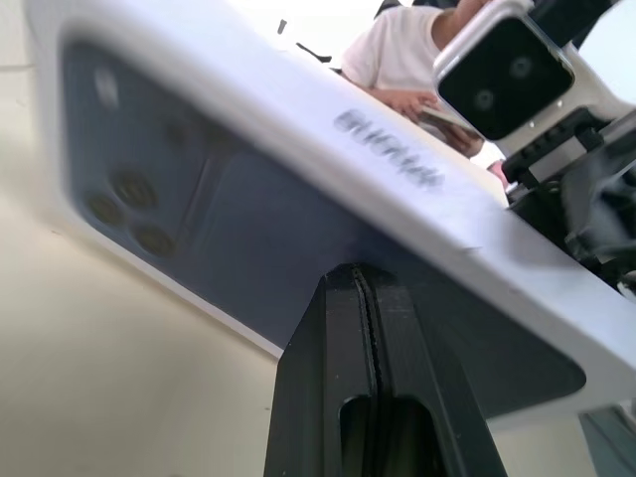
Which has the larger depth value, the white shirt at 397,69 or the surface at 379,257?
the white shirt at 397,69
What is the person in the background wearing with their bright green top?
The person's top is white, not bright green.
From the camera's point of view, is the surface at 583,345 more than 20 centimetres away?
no
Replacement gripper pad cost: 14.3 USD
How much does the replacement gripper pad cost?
The replacement gripper pad costs 14.3 USD.
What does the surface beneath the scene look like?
It is a plain, pale cream or off-white surface.
Give the depth of the surface at 364,300 relative to the camera. No need to be exact. Don't use digits.
seven centimetres
I need to know: is the surface at 464,119 over 7 centimetres from the camera?
yes
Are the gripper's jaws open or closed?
They look closed.
